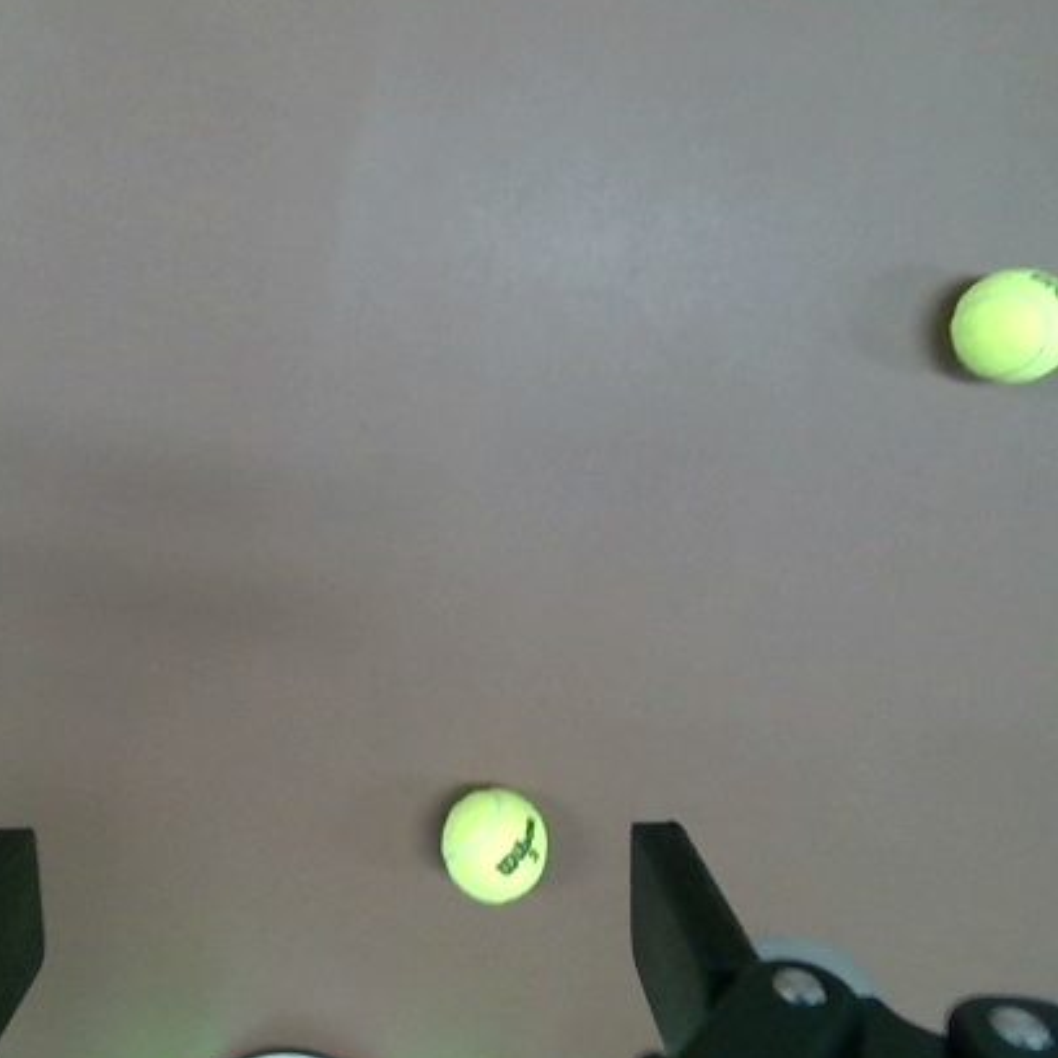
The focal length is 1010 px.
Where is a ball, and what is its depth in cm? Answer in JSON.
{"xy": [1015, 325], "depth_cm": 58.0}
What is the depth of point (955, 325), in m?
0.612
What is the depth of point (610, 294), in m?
0.631
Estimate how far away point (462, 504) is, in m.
0.651
